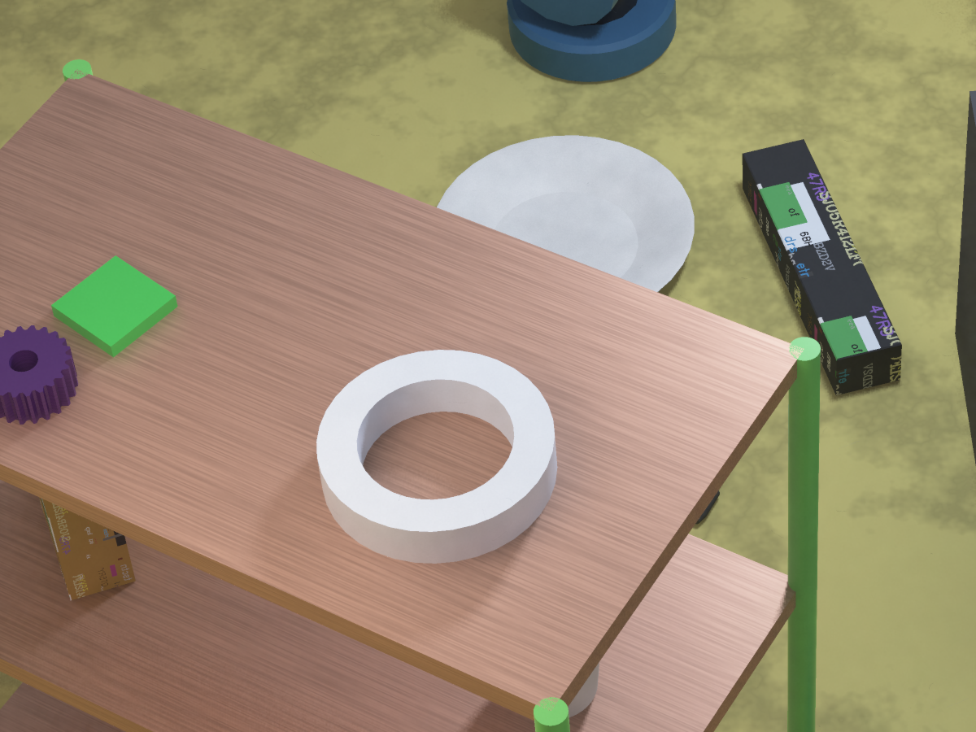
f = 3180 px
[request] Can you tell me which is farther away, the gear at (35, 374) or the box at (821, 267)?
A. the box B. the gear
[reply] A. the box
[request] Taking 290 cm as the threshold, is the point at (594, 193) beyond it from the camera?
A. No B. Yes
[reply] A. No
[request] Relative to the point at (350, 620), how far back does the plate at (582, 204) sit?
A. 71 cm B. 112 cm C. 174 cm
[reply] A. 71 cm
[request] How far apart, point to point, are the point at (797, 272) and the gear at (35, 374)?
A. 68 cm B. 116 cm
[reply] A. 68 cm
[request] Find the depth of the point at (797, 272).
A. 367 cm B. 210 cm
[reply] B. 210 cm
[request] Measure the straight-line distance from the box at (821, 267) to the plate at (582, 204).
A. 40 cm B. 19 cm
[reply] B. 19 cm
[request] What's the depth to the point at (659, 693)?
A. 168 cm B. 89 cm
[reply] A. 168 cm
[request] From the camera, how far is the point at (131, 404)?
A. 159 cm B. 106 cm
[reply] A. 159 cm
